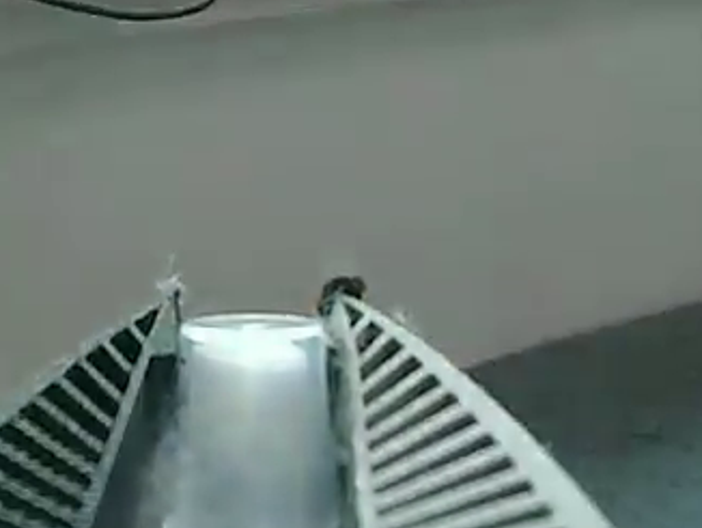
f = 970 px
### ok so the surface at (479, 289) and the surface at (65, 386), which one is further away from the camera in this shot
surface at (479, 289)

